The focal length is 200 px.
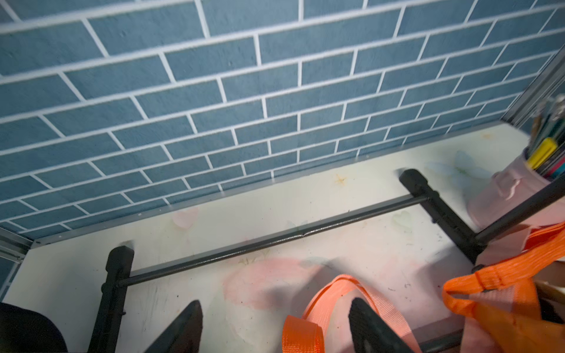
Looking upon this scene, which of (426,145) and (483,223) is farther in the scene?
(426,145)

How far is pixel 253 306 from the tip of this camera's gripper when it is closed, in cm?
22.9

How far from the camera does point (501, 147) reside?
0.455 meters

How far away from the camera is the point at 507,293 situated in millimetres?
253

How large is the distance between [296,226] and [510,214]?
0.297 m

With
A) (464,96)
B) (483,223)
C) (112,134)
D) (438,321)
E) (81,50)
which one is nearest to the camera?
(81,50)

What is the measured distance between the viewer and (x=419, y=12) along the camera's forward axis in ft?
0.940

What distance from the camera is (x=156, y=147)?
0.326 metres

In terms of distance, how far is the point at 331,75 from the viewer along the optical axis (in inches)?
12.65

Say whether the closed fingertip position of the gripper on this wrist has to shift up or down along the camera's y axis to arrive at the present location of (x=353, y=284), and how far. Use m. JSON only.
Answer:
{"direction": "down", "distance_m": 0.078}

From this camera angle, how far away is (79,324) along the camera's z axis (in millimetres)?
292

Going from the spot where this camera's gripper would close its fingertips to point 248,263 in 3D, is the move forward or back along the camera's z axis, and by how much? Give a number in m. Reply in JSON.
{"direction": "forward", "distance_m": 0.234}

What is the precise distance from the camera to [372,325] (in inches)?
2.84

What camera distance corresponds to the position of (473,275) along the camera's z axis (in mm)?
268

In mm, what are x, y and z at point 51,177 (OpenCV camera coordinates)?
(-365, -18, 320)

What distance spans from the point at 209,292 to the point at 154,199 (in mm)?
213

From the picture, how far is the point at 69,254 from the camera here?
363mm

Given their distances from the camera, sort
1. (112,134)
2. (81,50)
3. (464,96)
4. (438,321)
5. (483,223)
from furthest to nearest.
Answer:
(464,96) → (483,223) → (112,134) → (438,321) → (81,50)

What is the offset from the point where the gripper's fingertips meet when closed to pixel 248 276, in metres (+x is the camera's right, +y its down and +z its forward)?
(-0.044, 0.081, 0.222)

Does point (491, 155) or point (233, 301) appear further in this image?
point (491, 155)

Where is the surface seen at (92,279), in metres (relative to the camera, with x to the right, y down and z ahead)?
(-0.309, 0.142, 0.332)

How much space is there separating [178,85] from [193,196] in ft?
0.705

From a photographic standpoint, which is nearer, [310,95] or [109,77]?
[109,77]

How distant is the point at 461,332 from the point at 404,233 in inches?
5.37

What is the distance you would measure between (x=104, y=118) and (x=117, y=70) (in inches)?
2.82

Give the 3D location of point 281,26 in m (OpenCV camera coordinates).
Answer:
(0.007, -0.195, 0.255)

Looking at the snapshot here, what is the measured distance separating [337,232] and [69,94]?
431mm
